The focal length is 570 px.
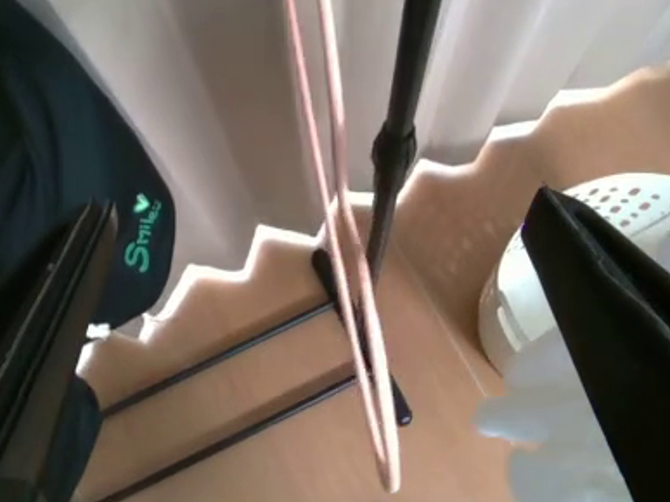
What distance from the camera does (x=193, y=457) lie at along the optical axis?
1.146 m

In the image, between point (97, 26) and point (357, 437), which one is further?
point (357, 437)

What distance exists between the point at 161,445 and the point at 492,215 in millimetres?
896

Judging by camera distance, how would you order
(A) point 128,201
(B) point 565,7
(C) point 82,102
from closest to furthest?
(C) point 82,102 < (A) point 128,201 < (B) point 565,7

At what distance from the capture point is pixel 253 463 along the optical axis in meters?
1.156

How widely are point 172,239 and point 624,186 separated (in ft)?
2.623

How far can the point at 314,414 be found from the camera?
119.2 centimetres

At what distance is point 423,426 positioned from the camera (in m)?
1.189

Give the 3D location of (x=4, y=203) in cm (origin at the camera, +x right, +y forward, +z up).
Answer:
(-23.1, 37.3, 3.3)

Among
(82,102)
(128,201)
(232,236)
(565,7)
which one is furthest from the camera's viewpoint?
(232,236)

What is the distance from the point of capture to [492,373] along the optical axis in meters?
1.226

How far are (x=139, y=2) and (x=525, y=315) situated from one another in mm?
914

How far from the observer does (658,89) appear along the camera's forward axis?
4.885 ft

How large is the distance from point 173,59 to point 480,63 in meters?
0.551

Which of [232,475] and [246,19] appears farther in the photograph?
[232,475]

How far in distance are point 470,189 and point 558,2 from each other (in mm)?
531

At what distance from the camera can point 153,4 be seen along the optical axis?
56.5 cm

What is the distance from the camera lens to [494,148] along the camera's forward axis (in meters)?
1.425

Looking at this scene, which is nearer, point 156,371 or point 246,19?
point 246,19

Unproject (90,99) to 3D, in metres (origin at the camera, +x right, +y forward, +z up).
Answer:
(-0.225, 0.499, 0.140)

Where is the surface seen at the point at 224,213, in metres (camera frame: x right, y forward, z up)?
(-0.207, 1.035, 0.070)

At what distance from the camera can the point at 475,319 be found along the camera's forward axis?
4.164 feet

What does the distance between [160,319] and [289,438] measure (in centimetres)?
38.6
